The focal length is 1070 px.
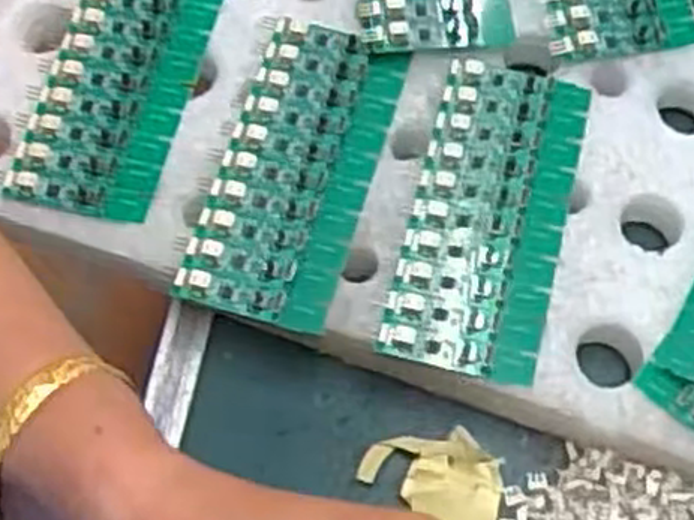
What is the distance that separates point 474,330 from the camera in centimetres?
41.7

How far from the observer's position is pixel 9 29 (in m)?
0.493

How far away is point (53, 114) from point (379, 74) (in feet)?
0.466

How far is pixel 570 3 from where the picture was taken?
18.84 inches

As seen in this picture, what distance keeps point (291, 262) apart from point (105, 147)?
9.8 centimetres

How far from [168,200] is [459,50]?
14.3 centimetres

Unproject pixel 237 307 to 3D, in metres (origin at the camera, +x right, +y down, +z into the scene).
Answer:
(-0.044, 0.019, 0.428)

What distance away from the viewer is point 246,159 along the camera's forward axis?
0.450 m

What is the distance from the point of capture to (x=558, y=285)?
0.430 metres

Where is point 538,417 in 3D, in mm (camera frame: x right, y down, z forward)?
(76, 62, 424)

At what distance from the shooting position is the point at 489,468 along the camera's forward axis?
1.361 ft

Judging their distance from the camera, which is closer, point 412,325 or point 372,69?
point 412,325

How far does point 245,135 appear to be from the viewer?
0.455 metres

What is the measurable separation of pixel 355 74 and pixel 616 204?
0.411 feet

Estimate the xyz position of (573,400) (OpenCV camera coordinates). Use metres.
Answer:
(0.087, 0.054, 0.408)

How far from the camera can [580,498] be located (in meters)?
0.416

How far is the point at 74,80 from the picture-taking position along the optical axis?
472 mm

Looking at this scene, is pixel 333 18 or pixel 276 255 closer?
pixel 276 255

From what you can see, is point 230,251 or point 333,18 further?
point 333,18

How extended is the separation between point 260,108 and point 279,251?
67mm
